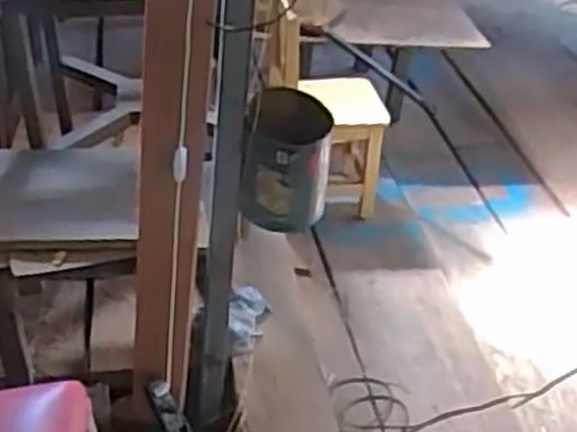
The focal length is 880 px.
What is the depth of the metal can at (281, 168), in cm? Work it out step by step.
Edge pixels: (295, 88), (277, 232)
Actual size ≈ 25.9 cm
Size in pixels = √((295 − 277)² + (232 − 88)²) = 145 px
Distance from the camera = focal length × actual size ÷ size in pixels = 880 × 25.9 ÷ 145 = 157.2 cm
